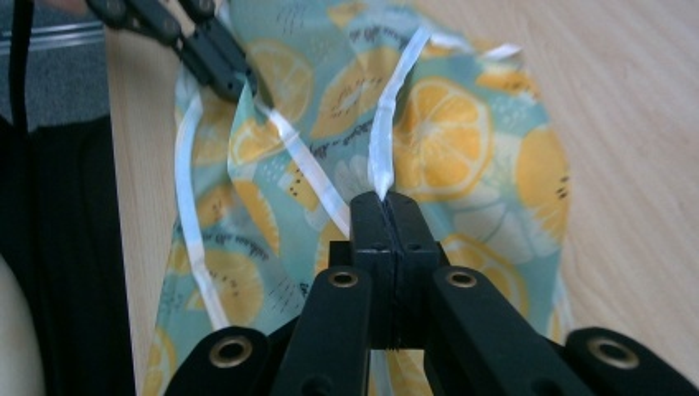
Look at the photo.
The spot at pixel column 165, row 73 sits 258 mm from the camera.
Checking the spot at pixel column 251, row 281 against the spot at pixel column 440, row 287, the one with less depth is the spot at pixel column 440, row 287.
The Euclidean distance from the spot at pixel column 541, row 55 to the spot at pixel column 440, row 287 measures 327 mm.
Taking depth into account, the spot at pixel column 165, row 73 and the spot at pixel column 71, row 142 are 126 mm apart.
